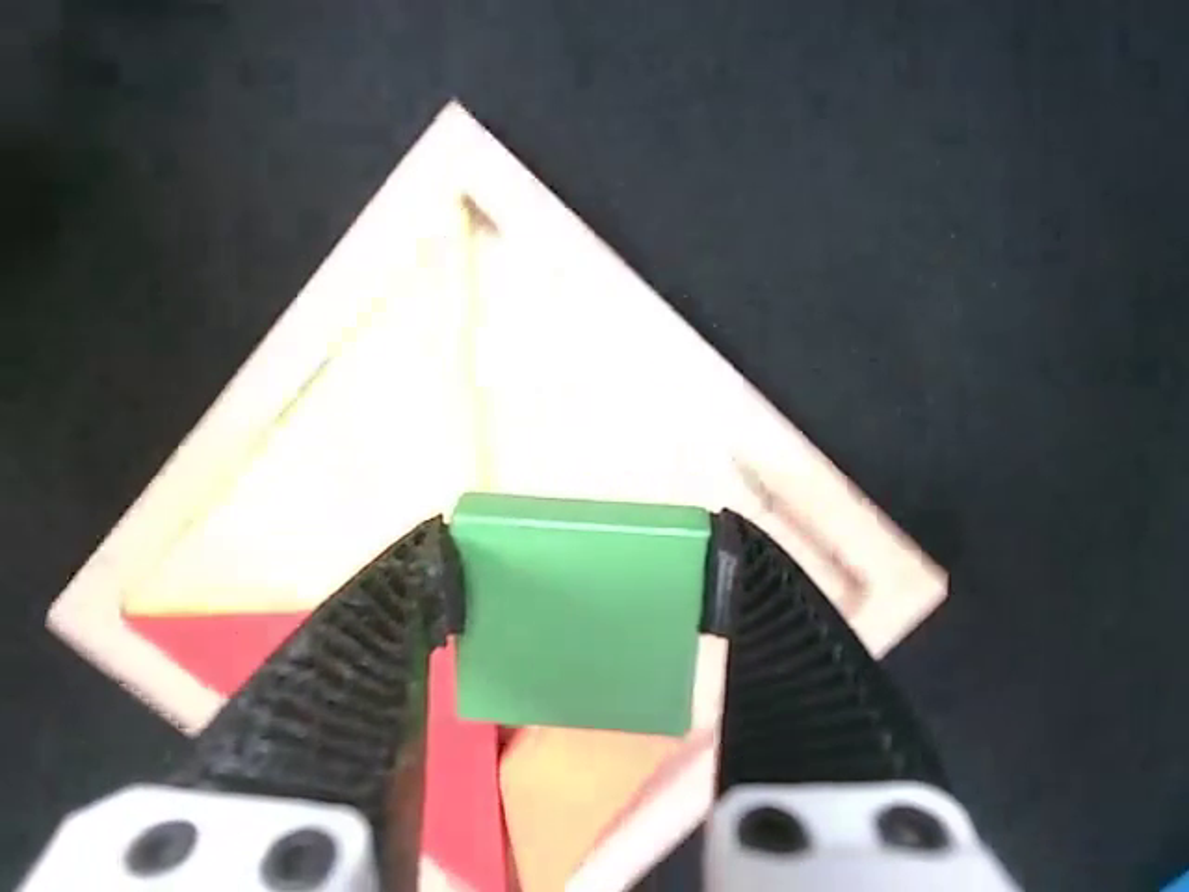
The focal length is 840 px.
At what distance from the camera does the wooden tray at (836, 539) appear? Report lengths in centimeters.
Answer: ~15.9 cm
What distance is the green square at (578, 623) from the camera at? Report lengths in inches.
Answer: ~5.0 in
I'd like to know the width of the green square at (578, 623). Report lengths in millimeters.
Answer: ~35 mm
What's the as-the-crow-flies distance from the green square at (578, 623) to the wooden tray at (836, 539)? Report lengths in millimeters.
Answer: ~59 mm
